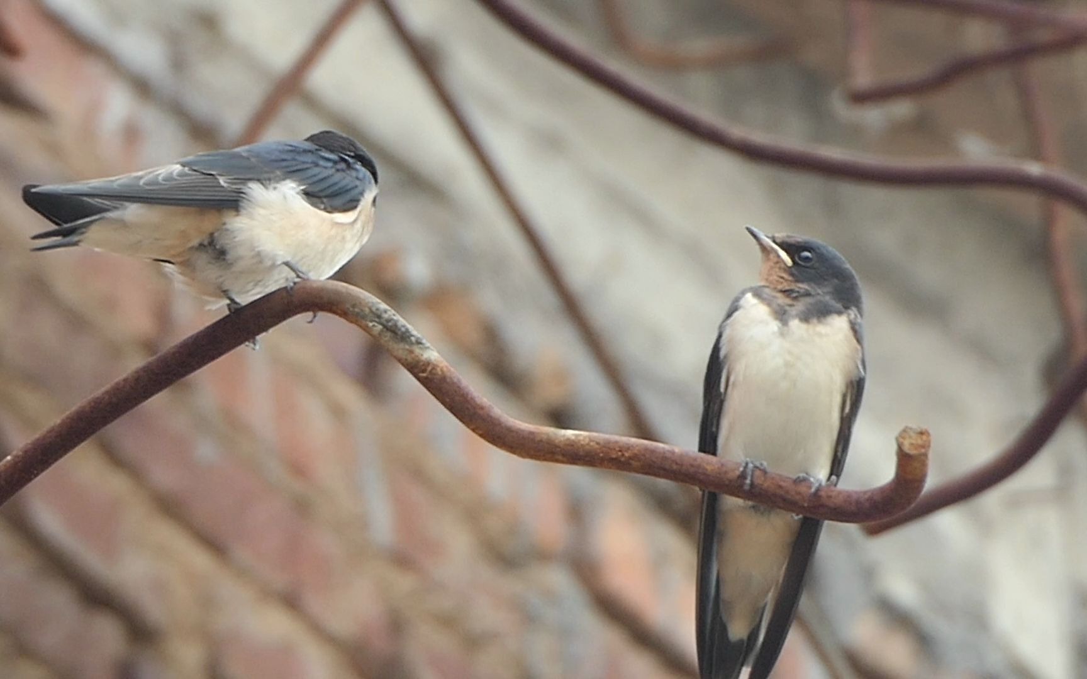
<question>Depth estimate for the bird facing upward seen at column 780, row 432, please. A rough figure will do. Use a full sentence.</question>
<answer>The depth of the bird facing upward seen at column 780, row 432 is 101 cm.</answer>
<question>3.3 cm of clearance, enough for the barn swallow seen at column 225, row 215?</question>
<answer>No.</answer>
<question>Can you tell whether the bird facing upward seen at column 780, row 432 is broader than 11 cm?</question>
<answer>No.</answer>
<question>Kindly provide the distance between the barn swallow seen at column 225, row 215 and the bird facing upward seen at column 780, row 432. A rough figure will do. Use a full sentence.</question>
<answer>The straight-line distance between the barn swallow seen at column 225, row 215 and the bird facing upward seen at column 780, row 432 is 31 cm.</answer>
